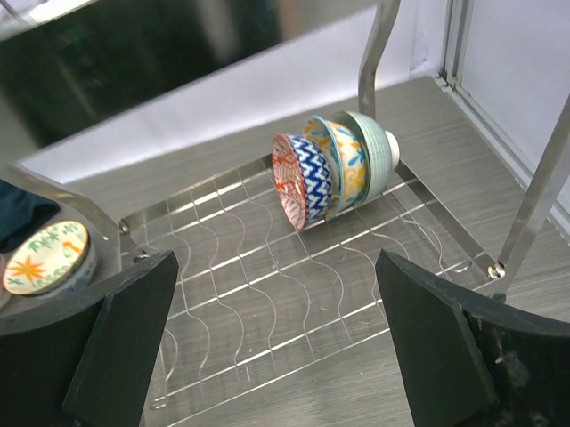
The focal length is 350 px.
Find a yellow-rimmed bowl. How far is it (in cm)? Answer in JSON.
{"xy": [341, 146], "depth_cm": 36.3}
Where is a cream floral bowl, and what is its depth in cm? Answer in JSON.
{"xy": [48, 258], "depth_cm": 52.0}
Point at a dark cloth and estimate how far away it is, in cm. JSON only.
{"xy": [24, 211], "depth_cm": 60.9}
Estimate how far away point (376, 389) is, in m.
0.337
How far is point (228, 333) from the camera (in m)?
0.411
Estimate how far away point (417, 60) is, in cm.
63.4
